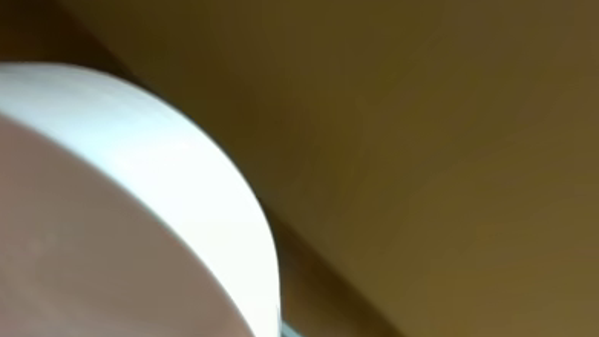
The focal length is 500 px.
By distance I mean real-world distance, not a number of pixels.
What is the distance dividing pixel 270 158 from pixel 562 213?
298mm

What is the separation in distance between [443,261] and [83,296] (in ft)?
1.533

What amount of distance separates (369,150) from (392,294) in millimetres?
201

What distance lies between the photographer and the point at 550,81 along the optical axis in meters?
0.416

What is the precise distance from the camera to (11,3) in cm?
50.6

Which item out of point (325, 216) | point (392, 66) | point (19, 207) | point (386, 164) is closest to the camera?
point (19, 207)

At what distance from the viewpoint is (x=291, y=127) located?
529 millimetres

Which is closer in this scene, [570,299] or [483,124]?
[483,124]

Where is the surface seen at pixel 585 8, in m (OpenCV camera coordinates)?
(0.209, -0.117, 0.381)

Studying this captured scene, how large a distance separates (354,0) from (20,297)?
1.215ft

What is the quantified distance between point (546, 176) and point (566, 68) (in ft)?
0.338

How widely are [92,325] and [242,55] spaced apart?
0.392 metres

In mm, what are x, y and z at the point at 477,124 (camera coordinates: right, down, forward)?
(159, -38, 458)

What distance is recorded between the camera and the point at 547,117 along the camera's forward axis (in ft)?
1.418

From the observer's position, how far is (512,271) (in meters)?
0.528

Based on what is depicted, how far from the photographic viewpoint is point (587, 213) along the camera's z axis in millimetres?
465

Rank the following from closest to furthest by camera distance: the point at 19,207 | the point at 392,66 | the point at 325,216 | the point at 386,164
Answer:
the point at 19,207 → the point at 392,66 → the point at 386,164 → the point at 325,216

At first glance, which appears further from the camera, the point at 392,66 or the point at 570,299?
the point at 570,299

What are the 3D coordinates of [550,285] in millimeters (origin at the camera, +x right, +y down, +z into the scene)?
(261, 122, 519)

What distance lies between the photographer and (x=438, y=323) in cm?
60.4

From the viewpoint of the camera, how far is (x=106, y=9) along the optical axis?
1.749 ft

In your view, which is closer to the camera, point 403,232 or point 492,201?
point 492,201

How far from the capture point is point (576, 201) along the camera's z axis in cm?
46.2
